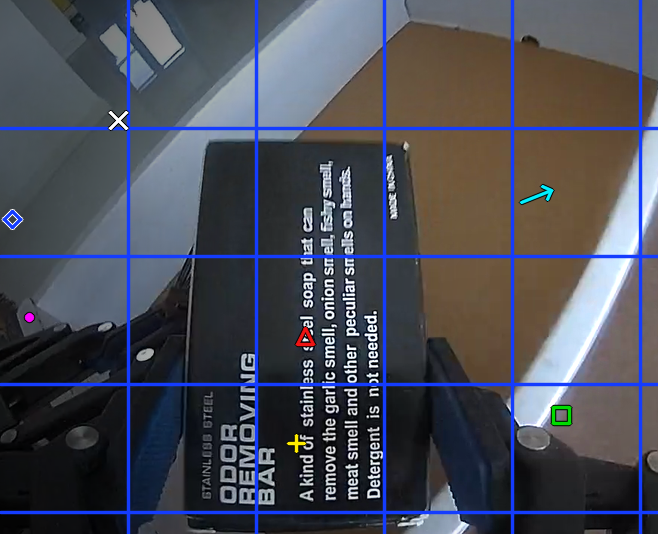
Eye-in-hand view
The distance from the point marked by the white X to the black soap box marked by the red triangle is 2.104 m.
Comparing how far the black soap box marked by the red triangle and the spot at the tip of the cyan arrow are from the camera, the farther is the spot at the tip of the cyan arrow.
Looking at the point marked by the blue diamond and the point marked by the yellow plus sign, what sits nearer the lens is the point marked by the yellow plus sign.
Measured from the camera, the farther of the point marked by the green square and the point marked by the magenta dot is the point marked by the magenta dot.
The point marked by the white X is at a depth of 1.867 m.
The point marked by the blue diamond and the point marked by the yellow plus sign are 2.080 m apart.
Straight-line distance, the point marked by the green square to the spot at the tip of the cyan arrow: 0.151 m.
